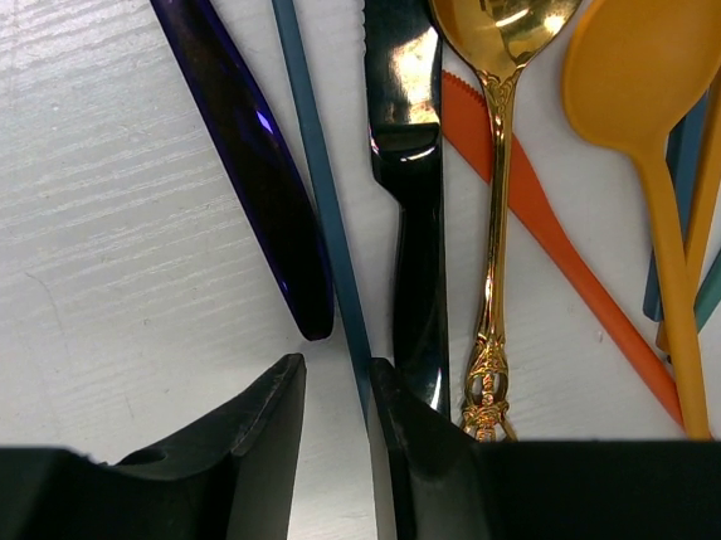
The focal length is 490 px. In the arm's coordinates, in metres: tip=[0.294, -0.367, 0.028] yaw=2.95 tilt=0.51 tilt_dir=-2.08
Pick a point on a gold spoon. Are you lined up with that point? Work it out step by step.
Gold spoon: at (497, 34)
Spot straight below the gripper: (333, 359)
Gap right in the image: about 0.036 m
Gap up in the image: about 0.088 m
Image right, in the arm's axes = (cos(yaw), sin(yaw)) = (cos(2.95), sin(2.95)) = (-0.982, 0.190)
Image up, in the arm's axes = (-sin(yaw), cos(yaw)) = (-0.190, -0.982)
Move = gap right * image right + gap up * image up = 0.036 * (-0.982, 0.190) + 0.088 * (-0.190, -0.982) = (-0.052, -0.080) m
Target = tip + move = (0.294, -0.367) + (-0.052, -0.080) = (0.242, -0.447) m
Length of the move = sqrt((-0.052)^2 + (-0.080)^2) = 0.095 m
Lined up (within 0.02 m)? 0.095 >= 0.02, so no
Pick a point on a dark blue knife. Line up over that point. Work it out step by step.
Dark blue knife: at (242, 126)
Spot straight below the gripper: (333, 359)
Gap right in the image: about -0.022 m
Gap up in the image: about 0.068 m
Image right, in the arm's axes = (cos(yaw), sin(yaw)) = (cos(2.95), sin(2.95)) = (-0.982, 0.190)
Image up, in the arm's axes = (-sin(yaw), cos(yaw)) = (-0.190, -0.982)
Move = gap right * image right + gap up * image up = -0.022 * (-0.982, 0.190) + 0.068 * (-0.190, -0.982) = (0.009, -0.071) m
Target = tip + move = (0.294, -0.367) + (0.009, -0.071) = (0.303, -0.438) m
Length of the move = sqrt(0.009^2 + (-0.071)^2) = 0.072 m
Lined up already (within 0.02 m)? 0.072 >= 0.02, so no
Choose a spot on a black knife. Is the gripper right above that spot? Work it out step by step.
Black knife: at (404, 47)
Spot straight below the gripper: (333, 359)
Gap right in the image: about 0.017 m
Gap up in the image: about 0.086 m
Image right, in the arm's axes = (cos(yaw), sin(yaw)) = (cos(2.95), sin(2.95)) = (-0.982, 0.190)
Image up, in the arm's axes = (-sin(yaw), cos(yaw)) = (-0.190, -0.982)
Move = gap right * image right + gap up * image up = 0.017 * (-0.982, 0.190) + 0.086 * (-0.190, -0.982) = (-0.033, -0.081) m
Target = tip + move = (0.294, -0.367) + (-0.033, -0.081) = (0.261, -0.448) m
Length of the move = sqrt((-0.033)^2 + (-0.081)^2) = 0.087 m
Lined up (within 0.02 m)? 0.087 >= 0.02, so no
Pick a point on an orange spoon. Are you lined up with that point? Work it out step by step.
Orange spoon: at (644, 57)
Spot straight below the gripper: (333, 359)
Gap right in the image: about 0.072 m
Gap up in the image: about 0.084 m
Image right, in the arm's axes = (cos(yaw), sin(yaw)) = (cos(2.95), sin(2.95)) = (-0.982, 0.190)
Image up, in the arm's axes = (-sin(yaw), cos(yaw)) = (-0.190, -0.982)
Move = gap right * image right + gap up * image up = 0.072 * (-0.982, 0.190) + 0.084 * (-0.190, -0.982) = (-0.087, -0.069) m
Target = tip + move = (0.294, -0.367) + (-0.087, -0.069) = (0.207, -0.436) m
Length of the move = sqrt((-0.087)^2 + (-0.069)^2) = 0.111 m
Lined up (within 0.02 m)? 0.111 >= 0.02, so no
